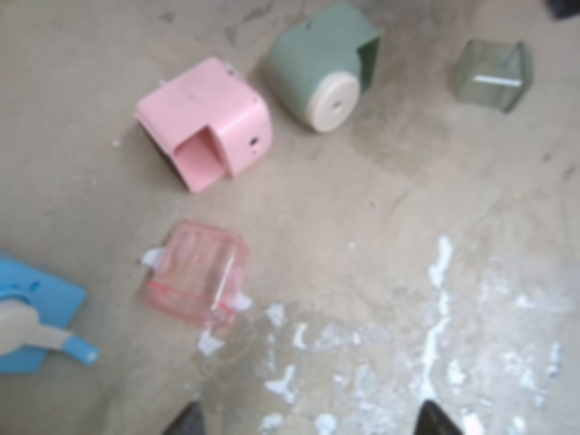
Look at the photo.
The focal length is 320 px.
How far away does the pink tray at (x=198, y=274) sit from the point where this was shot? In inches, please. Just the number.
9.6
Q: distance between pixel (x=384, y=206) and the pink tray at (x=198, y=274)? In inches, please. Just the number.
6.0
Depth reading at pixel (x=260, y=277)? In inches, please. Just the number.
9.5
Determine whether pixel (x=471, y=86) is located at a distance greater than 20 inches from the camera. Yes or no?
no
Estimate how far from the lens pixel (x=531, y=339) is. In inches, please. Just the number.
8.4
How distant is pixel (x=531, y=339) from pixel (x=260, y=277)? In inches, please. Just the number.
7.8
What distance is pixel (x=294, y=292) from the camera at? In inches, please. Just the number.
9.3
